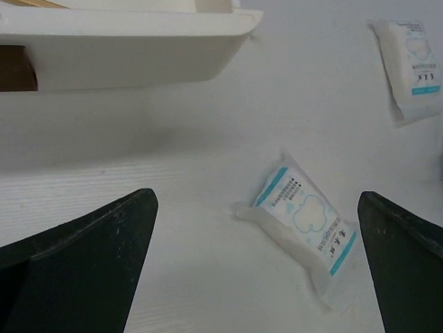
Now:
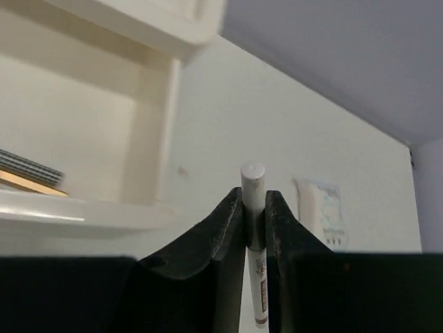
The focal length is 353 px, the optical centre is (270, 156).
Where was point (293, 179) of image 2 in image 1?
[369, 23]
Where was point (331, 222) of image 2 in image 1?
[419, 57]
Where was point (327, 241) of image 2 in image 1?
[418, 78]
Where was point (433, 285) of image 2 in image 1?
on the gripper
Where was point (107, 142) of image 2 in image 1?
out of view
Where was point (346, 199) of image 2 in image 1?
[432, 35]
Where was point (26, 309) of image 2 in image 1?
on the gripper
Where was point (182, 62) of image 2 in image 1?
out of view
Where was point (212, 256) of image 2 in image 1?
on the gripper
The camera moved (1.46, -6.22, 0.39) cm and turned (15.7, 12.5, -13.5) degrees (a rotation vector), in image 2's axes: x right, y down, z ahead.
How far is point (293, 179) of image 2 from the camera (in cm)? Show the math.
In image 1: (369, 23)
Lens distortion: small
Corrected for the turn = (369, 23) rotated by (-15.7, -12.5, 13.5) degrees = (301, 143)
Disparity in y = 143 - 179 = -36 px
Pixels from centre = 143 - 156 = -13 px
Depth = (focal length * move down - pixels from centre * move ahead) / disparity = (353 * (-6.22) - (-13) * 0.39) / (-36) = (-2195.66 - (-5.07)) / (-36) = -2190.59 / (-36) = 60.8 cm
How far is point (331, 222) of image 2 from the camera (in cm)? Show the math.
In image 1: (419, 57)
Lens distortion: small
Corrected for the turn = (419, 57) rotated by (-15.7, -12.5, 13.5) degrees = (339, 184)
Disparity in y = 184 - 222 = -38 px
Pixels from centre = 184 - 156 = 28 px
Depth = (focal length * move down - pixels from centre * move ahead) / disparity = (353 * (-6.22) - 28 * 0.39) / (-38) = (-2195.66 - 10.92) / (-38) = -2206.58 / (-38) = 58.1 cm
